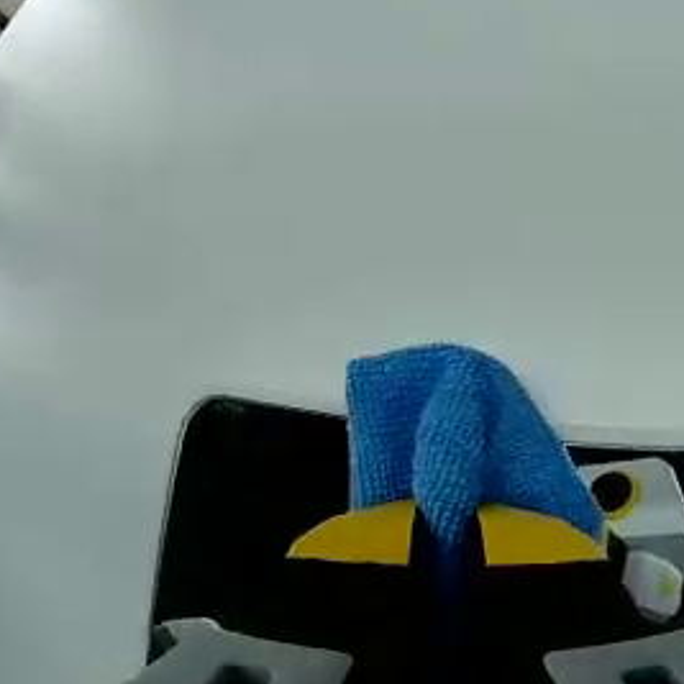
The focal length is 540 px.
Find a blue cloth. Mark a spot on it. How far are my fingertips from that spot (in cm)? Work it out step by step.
Where the fingertips would meet: at (457, 486), depth ~ 12.8 cm
Blue cloth: at (447, 429), depth ~ 10.6 cm
Ahead = object depth - fingertip depth = 10.6 - 12.8 = -2.2 cm
Right of the fingertips ~ -0.4 cm
Down from the fingertips ~ -2.2 cm
Straight-line distance = sqrt(ahead**2 + right**2 + down**2) = sqrt((-2.2)**2 + (-0.4)**2 + (-2.2)**2) = 3.1 cm
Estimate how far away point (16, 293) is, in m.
0.236
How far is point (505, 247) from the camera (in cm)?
15.8
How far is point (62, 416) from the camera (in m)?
0.190
